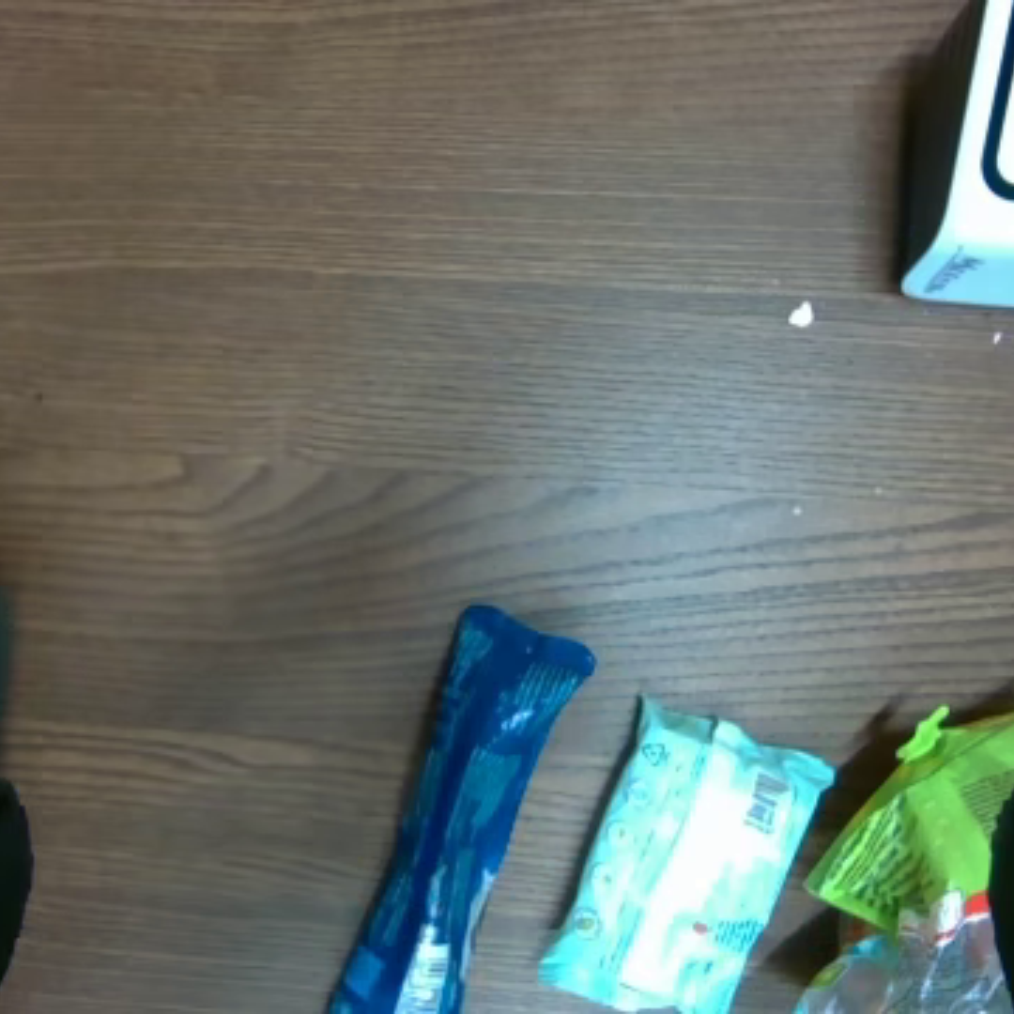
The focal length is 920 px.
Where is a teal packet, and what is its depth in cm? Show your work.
Position in the image: (714, 798)
Endpoints: (597, 836), (772, 905)
Size in the image = √((772 - 597)² + (905 - 836)²) = 188 px
Real size ≈ 7.5 cm
Distance = focal length × real size / size in the image = 920 × 7.5 / 188 = 36.7 cm
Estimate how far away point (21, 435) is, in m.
0.420
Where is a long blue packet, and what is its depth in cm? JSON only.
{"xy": [522, 671], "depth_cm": 37.7}
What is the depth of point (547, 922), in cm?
40.2
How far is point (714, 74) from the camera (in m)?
0.425
